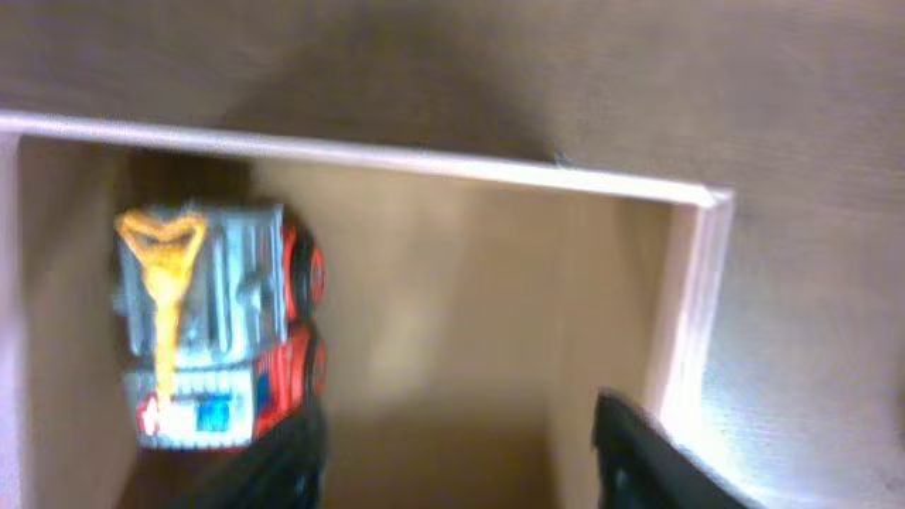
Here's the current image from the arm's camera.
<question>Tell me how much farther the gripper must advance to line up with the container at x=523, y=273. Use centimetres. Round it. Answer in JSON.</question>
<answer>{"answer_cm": 13}</answer>
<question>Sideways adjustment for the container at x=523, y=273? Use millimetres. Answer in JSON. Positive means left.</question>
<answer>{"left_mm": -36}</answer>
